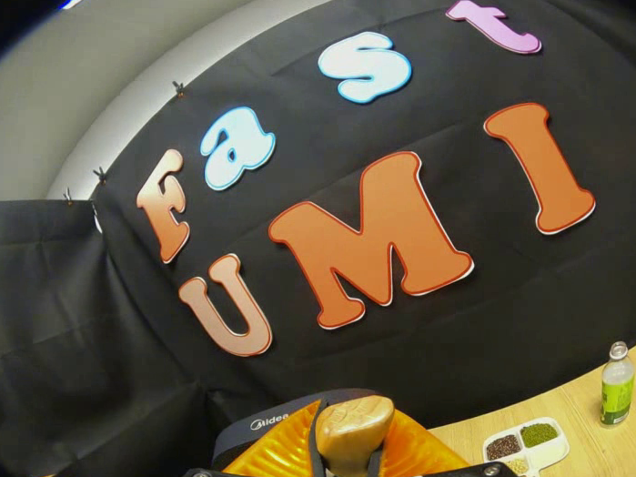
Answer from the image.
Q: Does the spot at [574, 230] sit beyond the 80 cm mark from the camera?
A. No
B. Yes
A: A
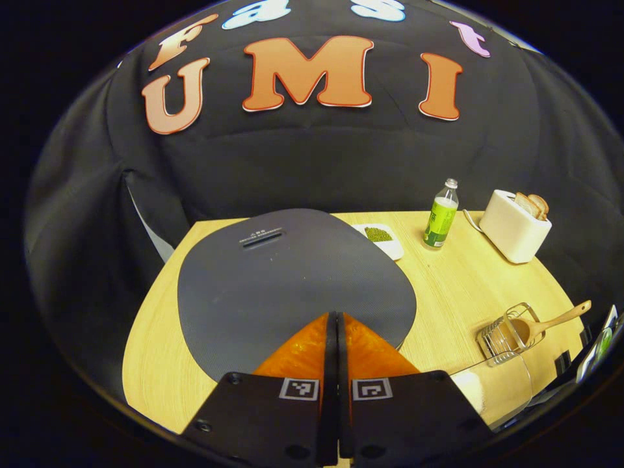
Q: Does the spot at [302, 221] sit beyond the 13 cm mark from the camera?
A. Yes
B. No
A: A
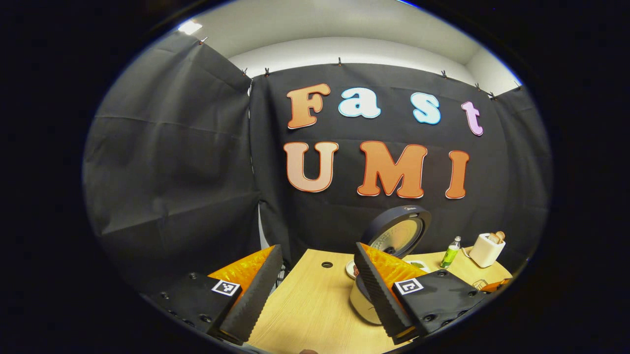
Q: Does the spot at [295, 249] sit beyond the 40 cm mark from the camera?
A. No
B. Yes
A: B
